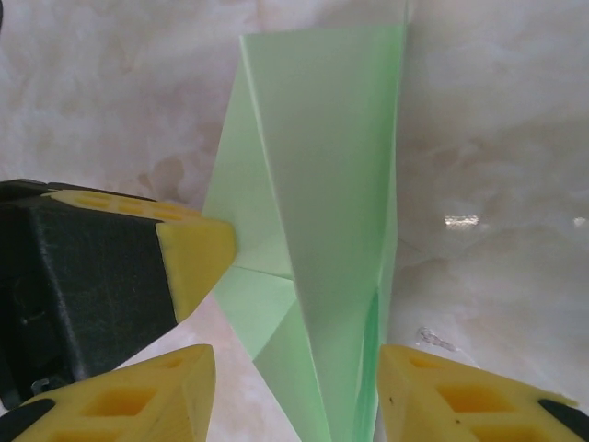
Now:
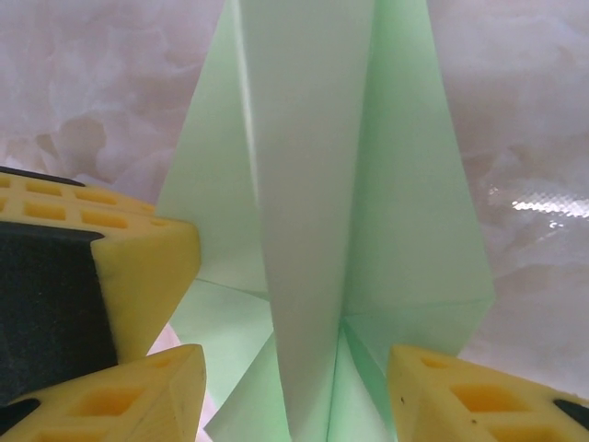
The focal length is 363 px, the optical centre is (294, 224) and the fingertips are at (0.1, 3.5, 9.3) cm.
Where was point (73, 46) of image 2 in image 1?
[162, 110]
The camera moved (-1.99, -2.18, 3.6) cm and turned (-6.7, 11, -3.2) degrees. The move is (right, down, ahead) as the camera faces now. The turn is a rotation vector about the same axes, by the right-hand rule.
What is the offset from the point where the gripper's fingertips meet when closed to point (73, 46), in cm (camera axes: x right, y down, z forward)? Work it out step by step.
In image 1: (162, 110)
Lens distortion: small
With the camera's turn undone = (162, 110) rotated by (6.7, -11, 3.2) degrees = (76, 37)
Parallax in y = 37 − 46 = -9 px, too small to triangulate
Estimated depth ≈ 14.5 cm
Right of the camera ≈ -9.0 cm
Down from the camera ≈ -7.2 cm
From the fingertips = (right, down, depth) − fingertips = (-9.0, -7.2, 14.5) − (0.1, 3.5, 9.3) = (-9.1, -10.7, 5.2) cm
Between the fingers? no
